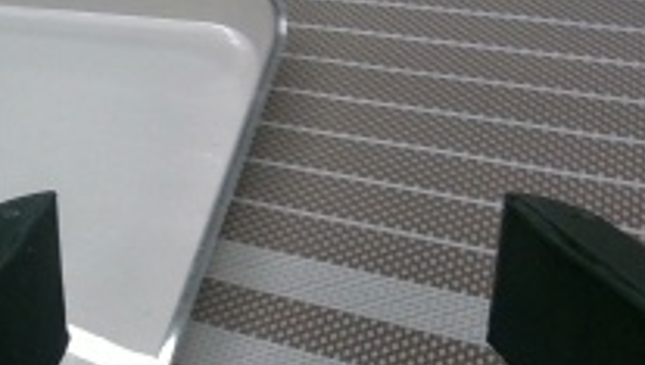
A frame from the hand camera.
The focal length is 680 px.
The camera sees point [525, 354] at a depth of 9.9 centimetres.
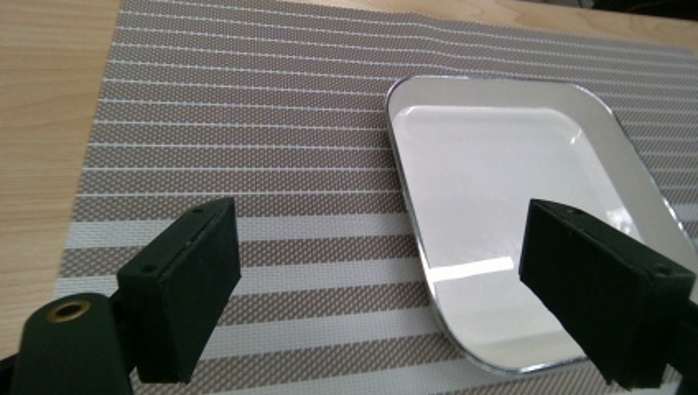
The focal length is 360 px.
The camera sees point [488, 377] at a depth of 15.1 centimetres.
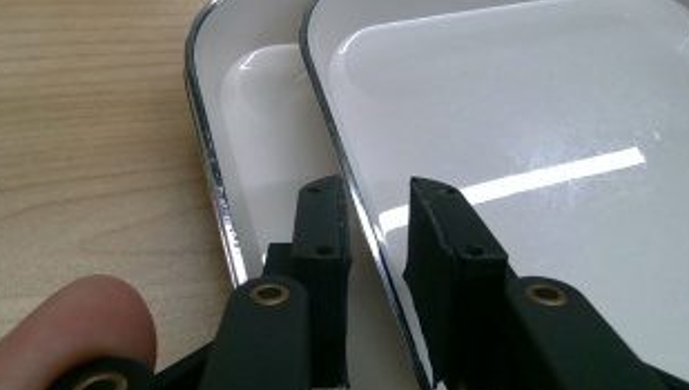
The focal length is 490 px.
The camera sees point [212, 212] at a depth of 12.2 centimetres.
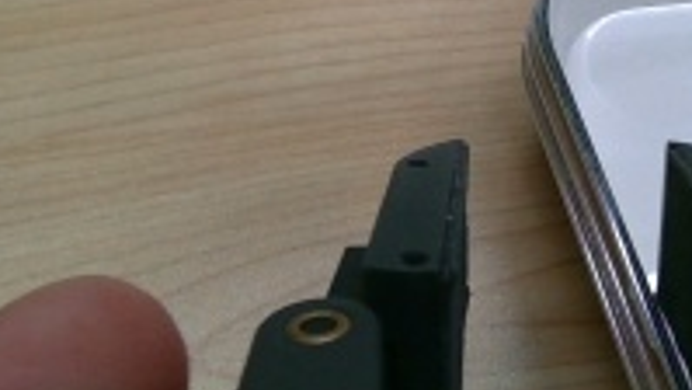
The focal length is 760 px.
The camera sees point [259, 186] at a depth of 14.4 centimetres.
